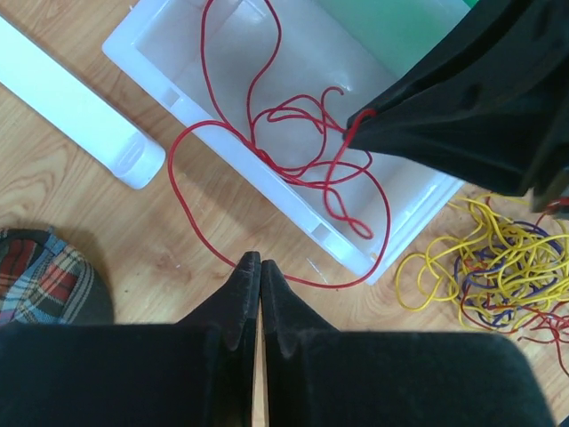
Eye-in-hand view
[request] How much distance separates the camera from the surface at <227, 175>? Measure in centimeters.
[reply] 24.5 cm
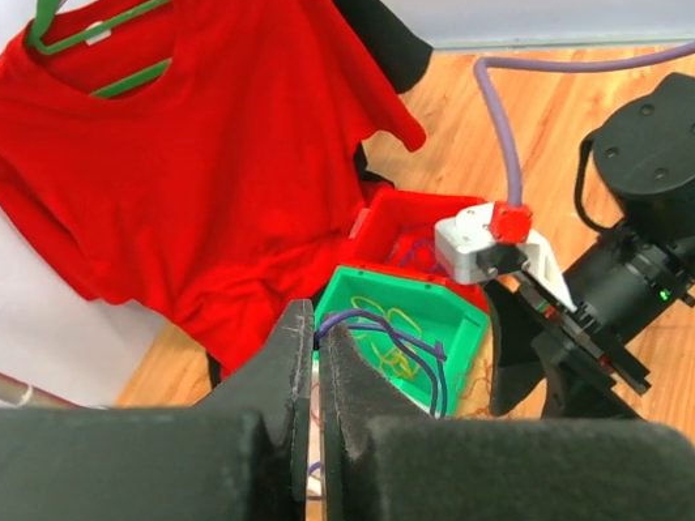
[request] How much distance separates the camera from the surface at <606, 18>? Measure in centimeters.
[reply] 86.8 cm
